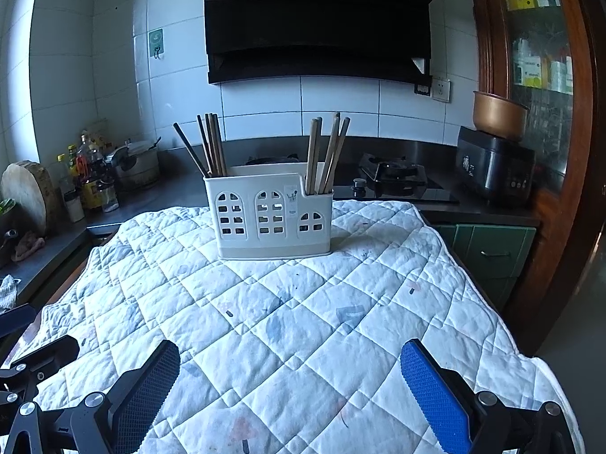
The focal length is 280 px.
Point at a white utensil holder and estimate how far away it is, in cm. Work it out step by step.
Location: (265, 216)
Edge pixels: (213, 216), (332, 207)
Span in pixels = sqrt((332 - 213)**2 + (216 - 207)**2) = 119 px
True span ~ 18.6 cm
Depth = focal length * true span / span in pixels = 280 * 18.6 / 119 = 43.8 cm
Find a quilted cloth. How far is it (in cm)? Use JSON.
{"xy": [290, 427], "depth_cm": 21.8}
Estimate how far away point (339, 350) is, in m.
0.29
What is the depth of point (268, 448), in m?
0.20
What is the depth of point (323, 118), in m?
1.02
